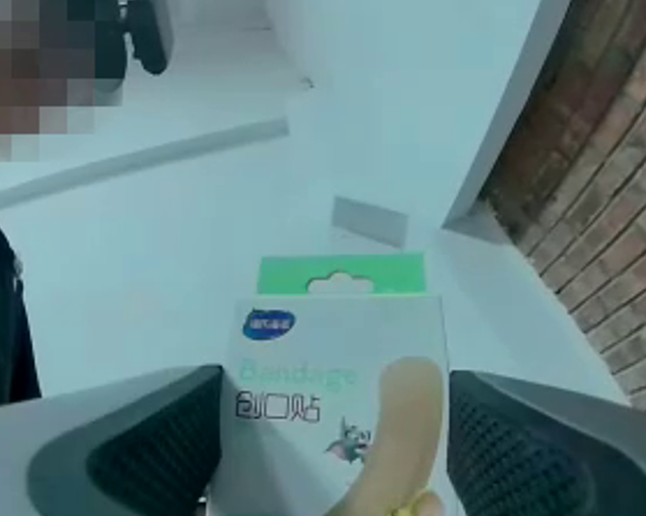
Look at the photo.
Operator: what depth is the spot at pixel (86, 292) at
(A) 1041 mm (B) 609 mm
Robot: A
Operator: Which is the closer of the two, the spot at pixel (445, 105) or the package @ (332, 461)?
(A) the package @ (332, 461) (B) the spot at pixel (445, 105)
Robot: A
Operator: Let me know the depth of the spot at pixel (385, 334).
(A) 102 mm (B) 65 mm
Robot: A
